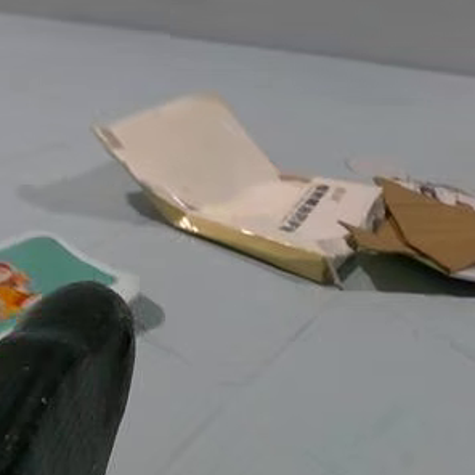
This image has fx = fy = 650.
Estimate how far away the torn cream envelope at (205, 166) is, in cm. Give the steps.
Physical size ≈ 14.7 cm
Edge pixels: (125, 120), (352, 250)
Size in the image = √((352 − 125)² + (250 − 120)²) = 262 px
Depth = focal length × physical size / size in the image = 650 × 14.7 / 262 = 36.5 cm
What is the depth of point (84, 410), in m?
0.08
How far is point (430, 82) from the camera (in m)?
0.84
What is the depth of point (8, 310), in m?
0.26
